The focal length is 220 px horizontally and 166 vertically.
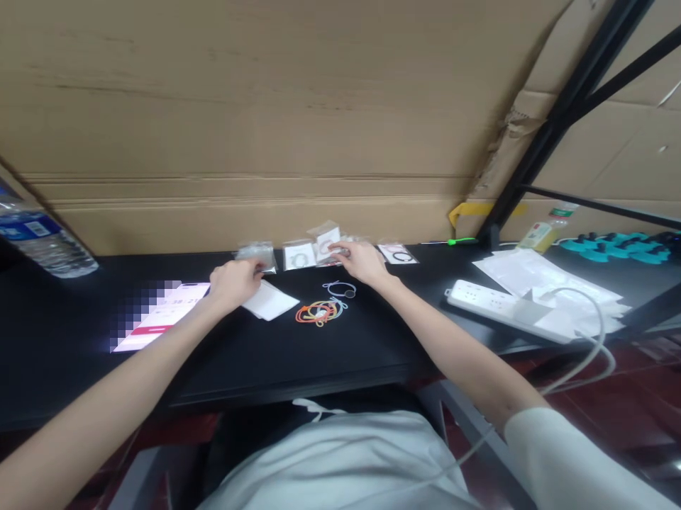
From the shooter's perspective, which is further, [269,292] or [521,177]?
[521,177]

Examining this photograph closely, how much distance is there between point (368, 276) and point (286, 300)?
160 millimetres

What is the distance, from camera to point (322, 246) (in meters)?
0.514

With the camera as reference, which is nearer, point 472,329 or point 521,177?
point 472,329

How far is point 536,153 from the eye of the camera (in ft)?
1.512

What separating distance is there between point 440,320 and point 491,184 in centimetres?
45.3

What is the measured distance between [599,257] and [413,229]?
0.557m

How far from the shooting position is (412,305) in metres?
0.330

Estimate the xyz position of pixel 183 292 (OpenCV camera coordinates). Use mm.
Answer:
(-285, 90, 413)

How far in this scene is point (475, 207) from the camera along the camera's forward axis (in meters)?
0.567

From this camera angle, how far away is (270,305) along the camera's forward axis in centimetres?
38.6

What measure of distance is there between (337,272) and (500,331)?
35.9cm

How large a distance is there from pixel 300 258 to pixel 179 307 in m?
0.247

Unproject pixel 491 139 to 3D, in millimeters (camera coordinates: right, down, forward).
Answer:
(338, -341, 463)

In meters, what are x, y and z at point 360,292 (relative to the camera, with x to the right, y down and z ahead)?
(0.040, 0.096, 0.425)

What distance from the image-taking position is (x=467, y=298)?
15.52 inches

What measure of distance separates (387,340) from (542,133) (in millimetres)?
629

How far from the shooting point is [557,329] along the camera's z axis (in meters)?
0.336

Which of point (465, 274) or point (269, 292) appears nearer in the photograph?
point (269, 292)

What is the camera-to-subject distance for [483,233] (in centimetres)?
61.6

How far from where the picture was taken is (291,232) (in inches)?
21.06
